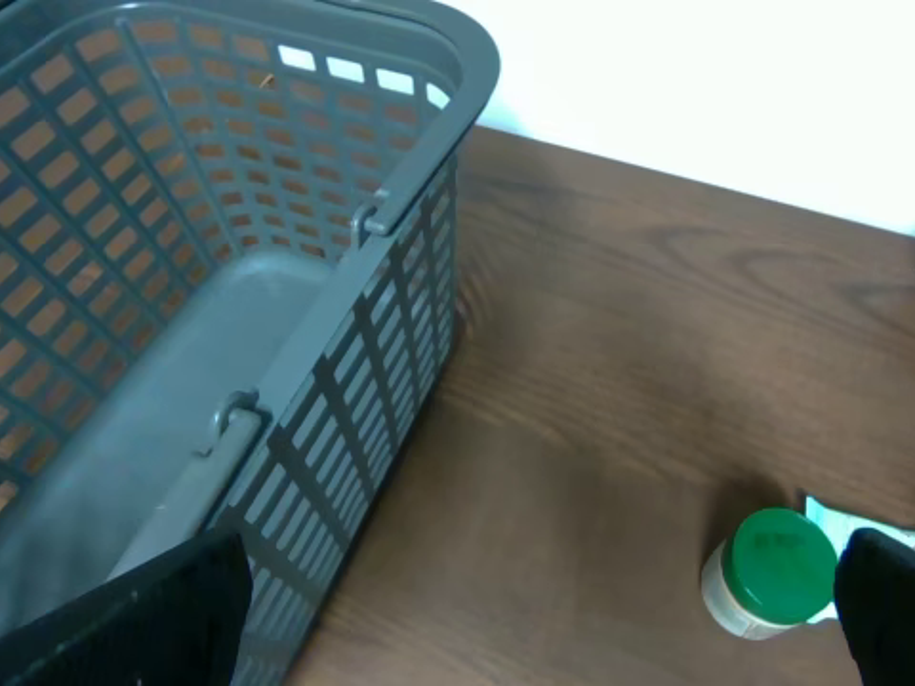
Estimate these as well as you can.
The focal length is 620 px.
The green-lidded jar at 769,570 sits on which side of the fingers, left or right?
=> Right
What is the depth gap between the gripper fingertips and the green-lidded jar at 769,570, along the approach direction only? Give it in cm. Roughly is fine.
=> 20 centimeters
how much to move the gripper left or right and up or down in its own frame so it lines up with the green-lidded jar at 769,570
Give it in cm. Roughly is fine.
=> 14 centimeters right, then 22 centimeters down
